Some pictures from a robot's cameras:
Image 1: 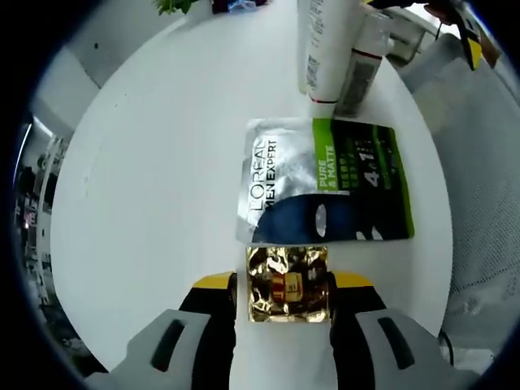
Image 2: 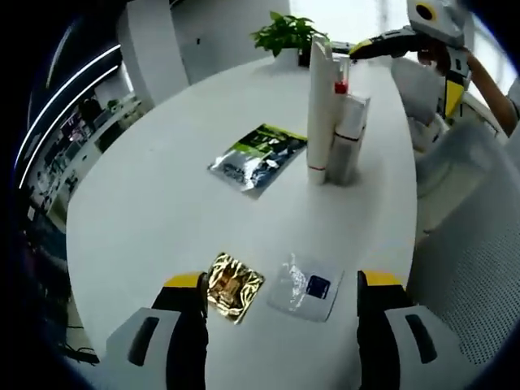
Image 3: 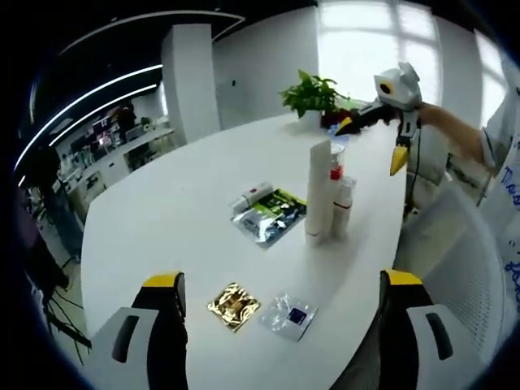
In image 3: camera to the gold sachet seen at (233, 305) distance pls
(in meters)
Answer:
0.219
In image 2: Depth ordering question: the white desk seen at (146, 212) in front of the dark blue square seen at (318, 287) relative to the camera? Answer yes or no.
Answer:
No.
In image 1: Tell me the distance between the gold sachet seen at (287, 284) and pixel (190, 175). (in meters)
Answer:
0.133
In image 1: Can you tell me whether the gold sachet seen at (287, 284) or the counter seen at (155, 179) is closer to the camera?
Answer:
gold sachet
